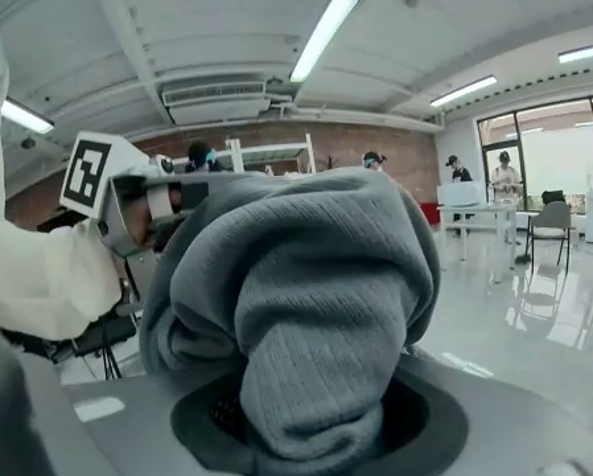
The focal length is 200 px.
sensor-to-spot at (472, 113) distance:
3.08 m
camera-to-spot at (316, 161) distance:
3.49 m
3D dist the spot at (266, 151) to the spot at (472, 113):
4.54 m
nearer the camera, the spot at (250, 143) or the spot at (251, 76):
the spot at (251, 76)
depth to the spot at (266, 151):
2.73 m
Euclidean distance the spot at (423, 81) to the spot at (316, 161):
2.33 m
